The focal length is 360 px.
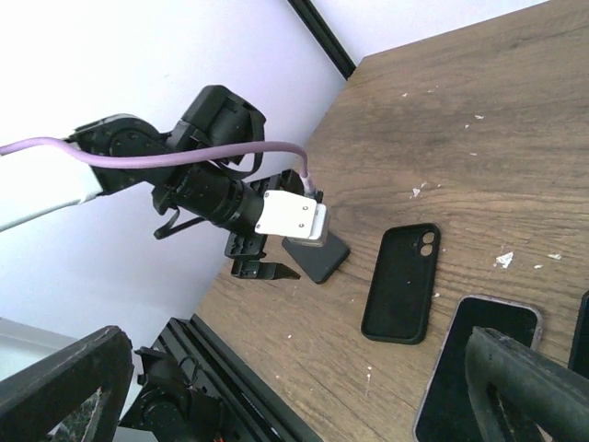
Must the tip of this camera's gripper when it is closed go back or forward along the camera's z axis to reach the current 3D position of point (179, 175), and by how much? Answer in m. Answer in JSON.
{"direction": "forward", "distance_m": 0.254}

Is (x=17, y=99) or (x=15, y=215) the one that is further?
(x=17, y=99)

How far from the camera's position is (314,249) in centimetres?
55.9

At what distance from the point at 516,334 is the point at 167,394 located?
367 millimetres

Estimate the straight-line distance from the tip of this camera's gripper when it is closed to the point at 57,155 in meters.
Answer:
0.290

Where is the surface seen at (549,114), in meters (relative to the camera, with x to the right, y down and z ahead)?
(0.311, -0.128, 0.429)

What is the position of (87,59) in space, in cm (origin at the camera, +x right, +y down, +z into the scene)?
(-34.8, -27.5, 60.4)

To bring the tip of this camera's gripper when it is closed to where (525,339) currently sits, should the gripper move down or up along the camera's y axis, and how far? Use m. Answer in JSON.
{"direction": "down", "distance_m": 0.068}

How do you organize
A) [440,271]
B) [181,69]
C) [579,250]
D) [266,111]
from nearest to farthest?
[579,250]
[440,271]
[181,69]
[266,111]

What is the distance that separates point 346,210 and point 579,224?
0.998 feet

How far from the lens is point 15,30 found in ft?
1.783

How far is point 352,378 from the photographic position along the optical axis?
0.404 metres

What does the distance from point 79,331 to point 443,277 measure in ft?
2.079

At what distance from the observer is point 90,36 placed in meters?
0.601

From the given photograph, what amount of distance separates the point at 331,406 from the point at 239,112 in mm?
333

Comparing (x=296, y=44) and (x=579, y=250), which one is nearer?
(x=579, y=250)

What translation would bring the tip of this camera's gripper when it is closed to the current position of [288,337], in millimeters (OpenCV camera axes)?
(-7, 129, 407)

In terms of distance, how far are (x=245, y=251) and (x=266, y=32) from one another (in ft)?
1.911

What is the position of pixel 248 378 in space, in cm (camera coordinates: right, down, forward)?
(-6.3, 22.6, 51.1)

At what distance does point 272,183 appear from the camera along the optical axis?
42.3cm

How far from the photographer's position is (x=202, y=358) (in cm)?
59.9

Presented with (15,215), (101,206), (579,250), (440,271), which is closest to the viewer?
(15,215)

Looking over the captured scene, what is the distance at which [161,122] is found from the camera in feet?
2.254

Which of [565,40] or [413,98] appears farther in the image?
[413,98]

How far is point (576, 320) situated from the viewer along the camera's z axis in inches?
11.74

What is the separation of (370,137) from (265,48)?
1.099 feet

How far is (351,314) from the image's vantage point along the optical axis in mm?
456
